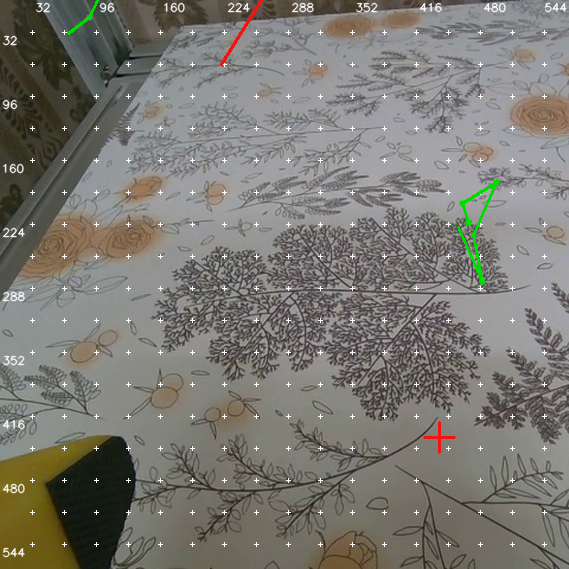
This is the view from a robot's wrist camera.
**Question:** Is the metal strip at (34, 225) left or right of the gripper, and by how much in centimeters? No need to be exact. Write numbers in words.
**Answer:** left by nineteen centimetres

